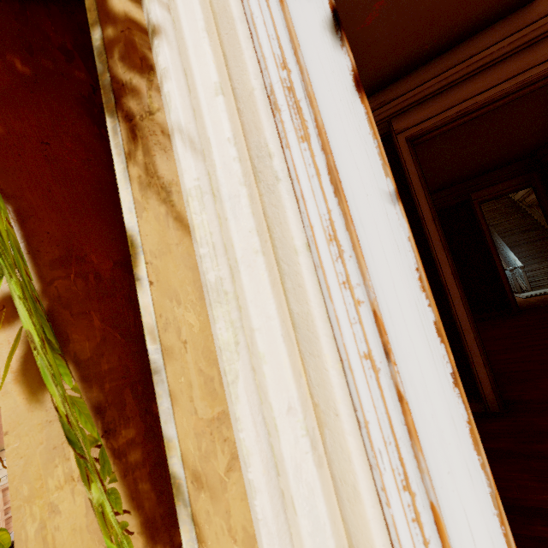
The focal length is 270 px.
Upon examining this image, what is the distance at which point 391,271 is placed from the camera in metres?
0.56

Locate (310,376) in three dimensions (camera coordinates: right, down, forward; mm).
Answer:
(75, 212, 567)

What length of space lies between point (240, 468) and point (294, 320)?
316 mm

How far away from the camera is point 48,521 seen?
677mm

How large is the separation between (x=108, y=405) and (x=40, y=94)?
1019 millimetres

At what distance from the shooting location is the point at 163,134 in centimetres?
65

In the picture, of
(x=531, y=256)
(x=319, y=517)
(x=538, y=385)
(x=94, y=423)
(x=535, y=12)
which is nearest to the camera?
(x=319, y=517)

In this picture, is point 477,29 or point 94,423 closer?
point 94,423

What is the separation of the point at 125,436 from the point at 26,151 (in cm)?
91

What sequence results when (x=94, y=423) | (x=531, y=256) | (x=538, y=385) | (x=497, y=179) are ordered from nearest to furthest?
(x=94, y=423) < (x=538, y=385) < (x=497, y=179) < (x=531, y=256)

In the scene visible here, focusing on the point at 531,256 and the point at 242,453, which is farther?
the point at 531,256

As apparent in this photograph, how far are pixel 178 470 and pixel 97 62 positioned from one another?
1006mm

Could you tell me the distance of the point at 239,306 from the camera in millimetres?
539

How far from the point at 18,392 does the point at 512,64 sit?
14.5 ft

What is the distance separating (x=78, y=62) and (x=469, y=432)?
1.60m

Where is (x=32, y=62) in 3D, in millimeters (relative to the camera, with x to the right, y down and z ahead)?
(-807, -707, 914)

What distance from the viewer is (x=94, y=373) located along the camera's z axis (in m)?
0.79

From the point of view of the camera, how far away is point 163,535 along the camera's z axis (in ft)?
2.55

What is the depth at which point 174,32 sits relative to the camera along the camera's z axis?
2.20 feet

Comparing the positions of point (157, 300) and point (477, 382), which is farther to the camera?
point (477, 382)

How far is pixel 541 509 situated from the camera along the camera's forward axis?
1661 millimetres

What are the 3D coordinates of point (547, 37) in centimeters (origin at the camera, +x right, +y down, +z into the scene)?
(264, -229, 265)

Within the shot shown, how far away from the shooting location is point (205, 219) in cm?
59
